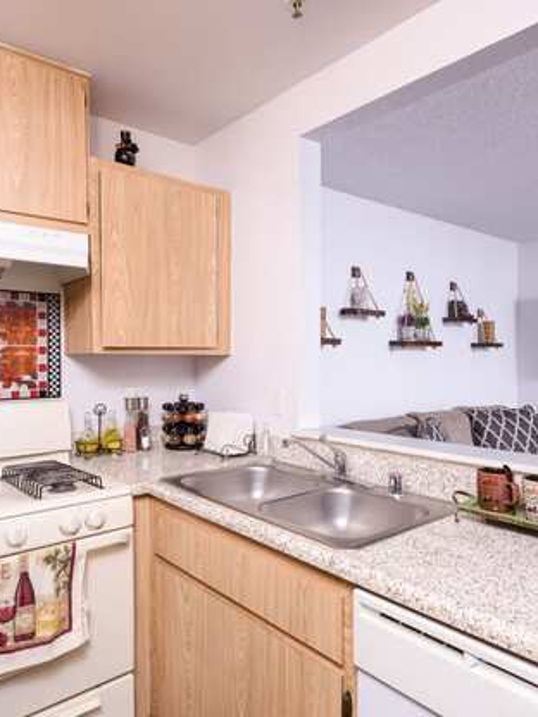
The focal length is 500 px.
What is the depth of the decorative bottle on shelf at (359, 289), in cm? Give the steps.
Edges: (359, 266), (357, 308)
Actual size ≈ 29.0 cm
Size in pixels = √((359 − 357)² + (308 − 266)²) = 42 px
Depth = focal length × actual size / size in pixels = 500 × 29.0 / 42 = 345.2 cm
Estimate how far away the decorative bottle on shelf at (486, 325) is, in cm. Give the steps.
Edges: (484, 309), (483, 347)
Actual size ≈ 33.9 cm
Size in pixels = √((484 − 483)² + (347 − 309)²) = 38 px
Depth = focal length × actual size / size in pixels = 500 × 33.9 / 38 = 446.1 cm
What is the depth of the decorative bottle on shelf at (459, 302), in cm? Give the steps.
Edges: (455, 281), (455, 322)
Actual size ≈ 34.9 cm
Size in pixels = 322 − 281 = 41 px
Depth = focal length × actual size / size in pixels = 500 × 34.9 / 41 = 425.6 cm
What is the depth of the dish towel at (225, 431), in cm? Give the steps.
Edges: (204, 435), (254, 435)
Actual size ≈ 21.2 cm
Size in pixels = 254 − 204 = 50 px
Depth = focal length × actual size / size in pixels = 500 × 21.2 / 50 = 212.0 cm
